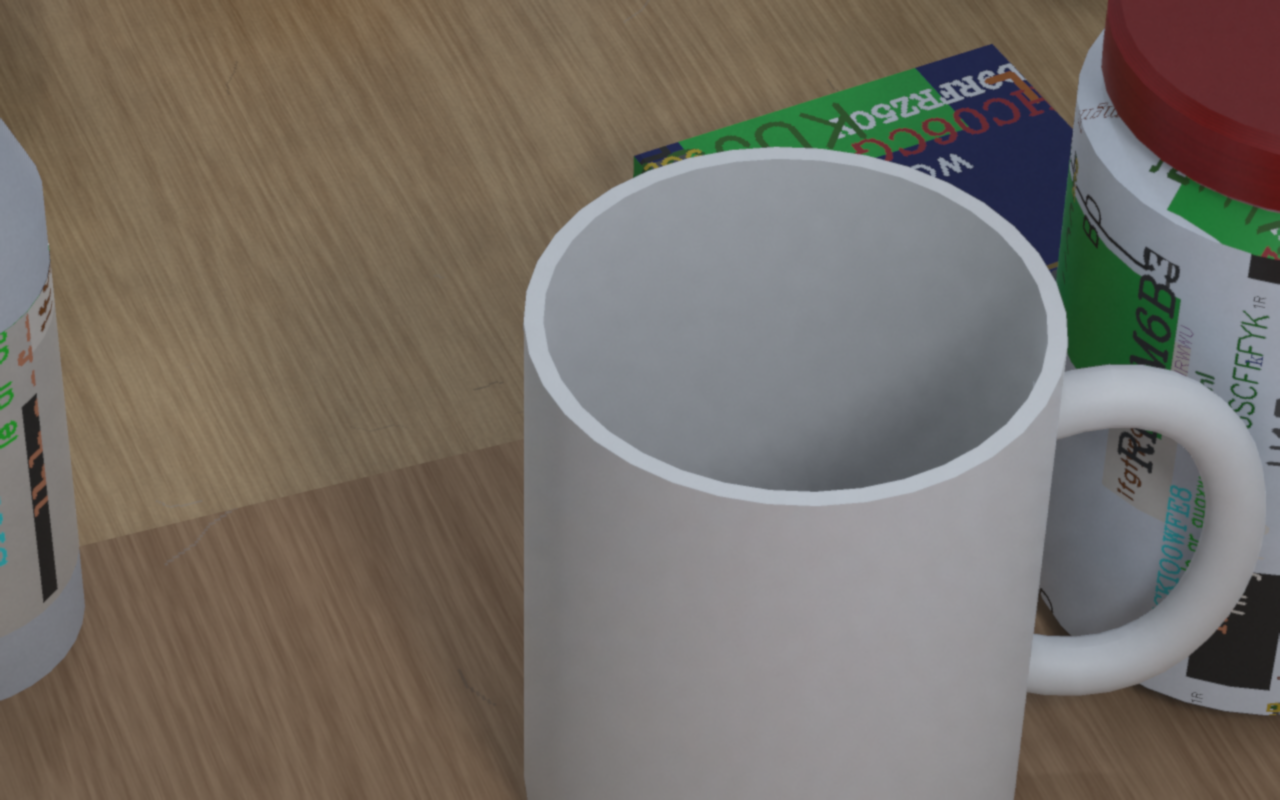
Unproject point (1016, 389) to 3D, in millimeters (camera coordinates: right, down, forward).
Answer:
(61, -2, 663)

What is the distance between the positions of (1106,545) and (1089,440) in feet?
0.066

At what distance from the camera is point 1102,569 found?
2.316 ft

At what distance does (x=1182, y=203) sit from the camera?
2.129 feet

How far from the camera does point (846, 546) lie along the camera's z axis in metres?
0.612

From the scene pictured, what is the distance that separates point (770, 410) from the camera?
70.3cm

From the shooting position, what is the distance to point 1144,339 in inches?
26.31

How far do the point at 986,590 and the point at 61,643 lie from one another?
176 millimetres

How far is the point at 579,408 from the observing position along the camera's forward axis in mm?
621

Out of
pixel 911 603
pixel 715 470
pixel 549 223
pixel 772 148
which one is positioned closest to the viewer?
pixel 911 603

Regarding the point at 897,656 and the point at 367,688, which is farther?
the point at 367,688

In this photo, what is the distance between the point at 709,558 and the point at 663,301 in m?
0.075

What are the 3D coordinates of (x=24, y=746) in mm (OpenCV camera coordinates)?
(-106, 59, 707)

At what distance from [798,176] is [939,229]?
2.4 cm

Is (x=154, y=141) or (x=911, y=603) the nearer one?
(x=911, y=603)

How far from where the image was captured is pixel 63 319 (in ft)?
2.602

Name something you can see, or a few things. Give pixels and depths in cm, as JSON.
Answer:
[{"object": "mug", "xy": [819, 388], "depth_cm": 69.8}]

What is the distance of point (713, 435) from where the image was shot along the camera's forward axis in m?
0.705
